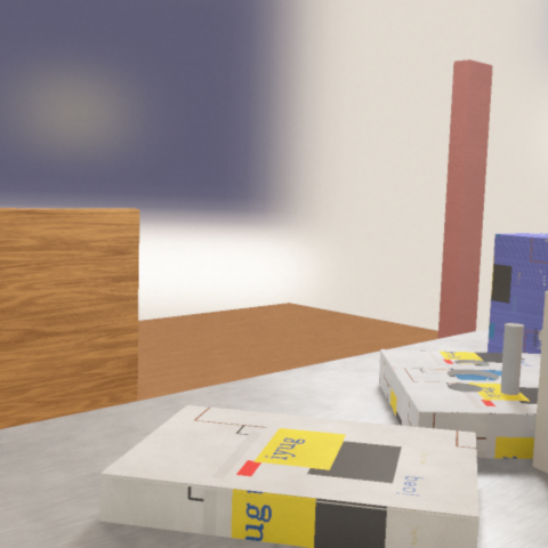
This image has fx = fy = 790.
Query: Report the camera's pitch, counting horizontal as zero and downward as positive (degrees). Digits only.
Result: 7
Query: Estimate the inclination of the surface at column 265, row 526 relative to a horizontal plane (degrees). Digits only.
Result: 90
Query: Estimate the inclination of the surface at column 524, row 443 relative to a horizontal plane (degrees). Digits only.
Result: 90
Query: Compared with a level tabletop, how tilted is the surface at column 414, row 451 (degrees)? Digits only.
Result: 0
